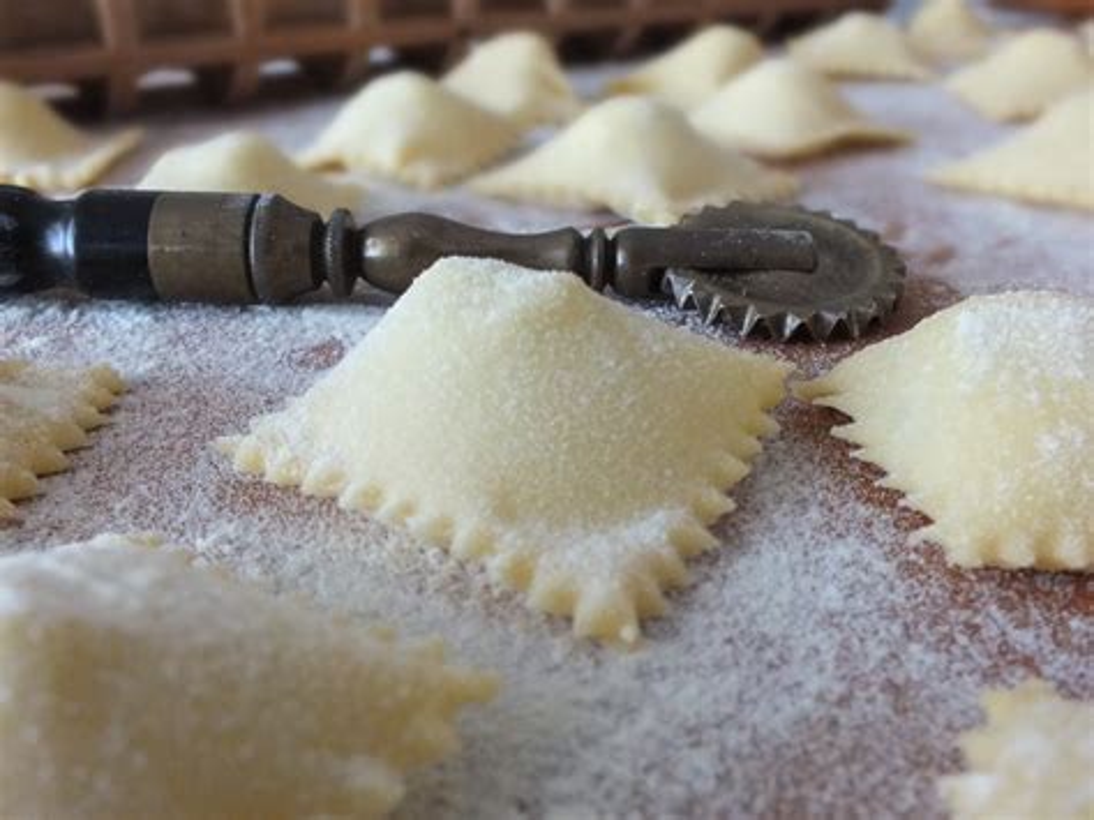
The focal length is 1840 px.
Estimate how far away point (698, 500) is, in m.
0.228
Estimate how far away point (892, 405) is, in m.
0.242
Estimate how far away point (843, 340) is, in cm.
27.0
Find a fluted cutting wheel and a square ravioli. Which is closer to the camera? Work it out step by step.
Fluted cutting wheel: at (792, 294), depth ≈ 27.2 cm
Square ravioli: at (531, 435), depth ≈ 22.6 cm
Comparison: 22.6 < 27.2
Closer: square ravioli
